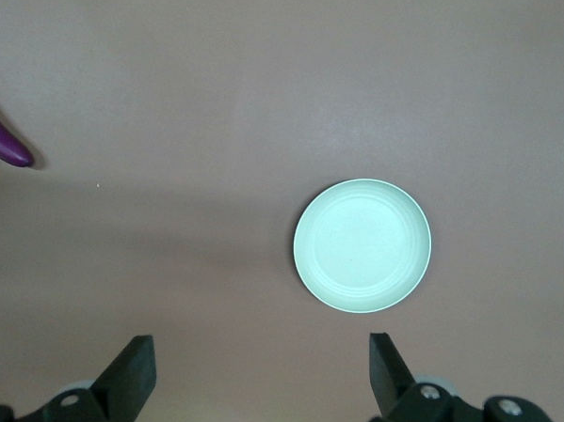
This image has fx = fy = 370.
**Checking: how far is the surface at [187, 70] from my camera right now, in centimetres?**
57.7 centimetres

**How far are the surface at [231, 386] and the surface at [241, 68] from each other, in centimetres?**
54.8 centimetres

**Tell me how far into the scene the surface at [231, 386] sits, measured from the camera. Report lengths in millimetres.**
651 millimetres

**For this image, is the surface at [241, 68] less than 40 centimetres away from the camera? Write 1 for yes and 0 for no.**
0

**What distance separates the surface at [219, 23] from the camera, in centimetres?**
56.6 centimetres

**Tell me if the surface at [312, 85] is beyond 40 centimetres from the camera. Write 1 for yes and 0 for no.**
1

